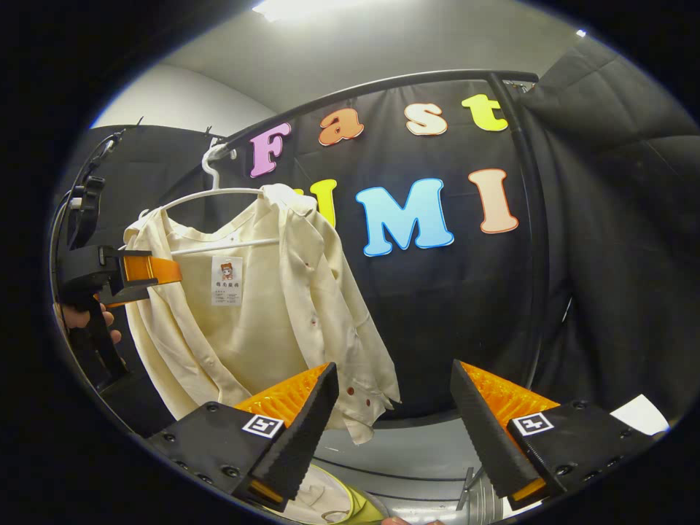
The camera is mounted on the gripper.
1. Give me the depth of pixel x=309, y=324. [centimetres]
It's roughly 27.1 centimetres from the lens.
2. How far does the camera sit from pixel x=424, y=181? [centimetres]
That's 80.6 centimetres.
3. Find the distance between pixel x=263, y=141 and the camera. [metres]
It's 1.006 metres away.
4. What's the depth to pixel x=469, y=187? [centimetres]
Around 76.3 centimetres.
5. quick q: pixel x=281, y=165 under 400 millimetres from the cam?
no
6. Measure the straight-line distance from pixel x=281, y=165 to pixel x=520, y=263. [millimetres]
Just about 1155 millimetres.
